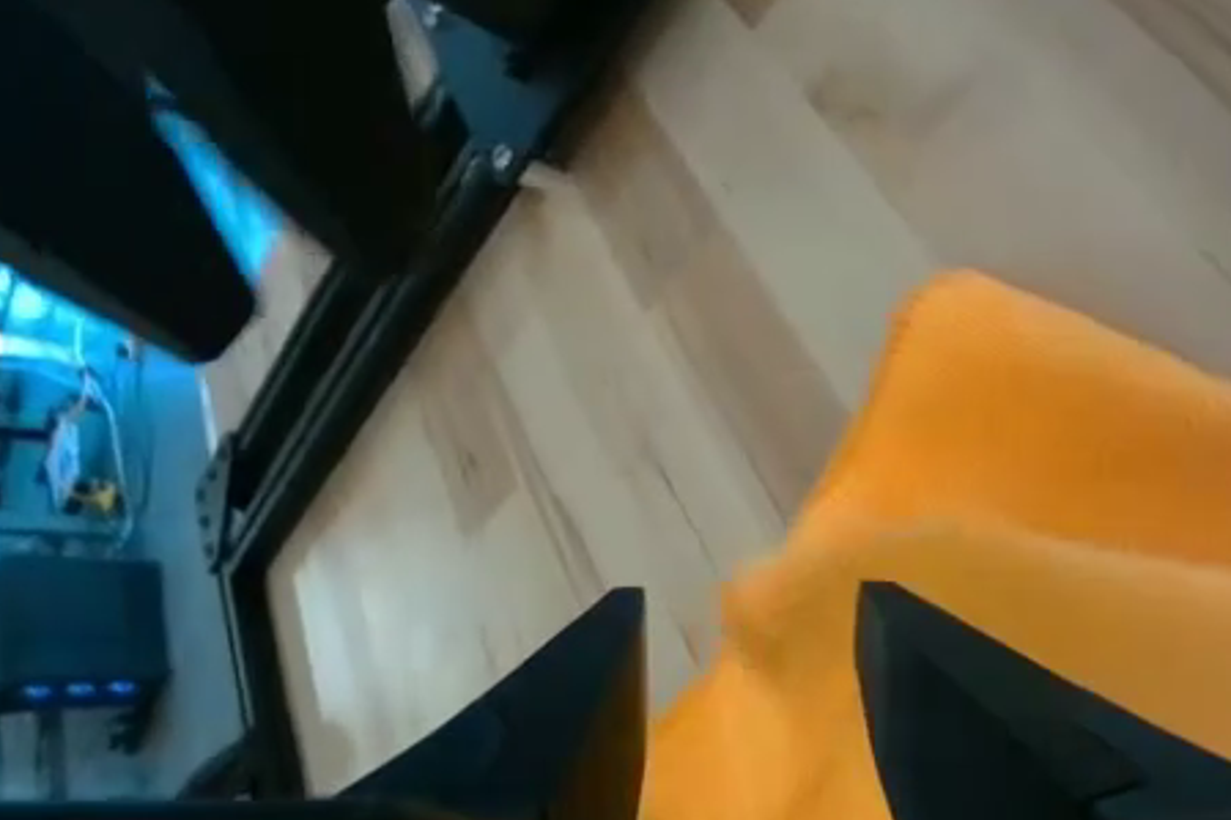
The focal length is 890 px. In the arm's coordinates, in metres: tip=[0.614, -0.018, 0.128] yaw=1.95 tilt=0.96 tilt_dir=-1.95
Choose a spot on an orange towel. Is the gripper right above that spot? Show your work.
Orange towel: pixel (790, 604)
Going straight down, the gripper lands at: (1093, 650)
Gap right in the image ≈ -0.077 m
Gap up in the image ≈ 0.015 m
Image right, in the arm's axes = (cos(yaw), sin(yaw)) = (cos(1.95), sin(1.95)) = (-0.370, 0.929)
Image up, in the arm's axes = (-sin(yaw), cos(yaw)) = (-0.929, -0.370)
Move = gap right × image right + gap up × image up = -0.077 × (-0.370, 0.929) + 0.015 × (-0.929, -0.370) = (0.015, -0.077) m
Target = tip + move = (0.614, -0.018) + (0.015, -0.077) = (0.629, -0.095) m
Distance to move = √(0.015² + (-0.077)²) = 0.078 m
Lined up (within 0.02 m)? 0.078 ≥ 0.02, so no
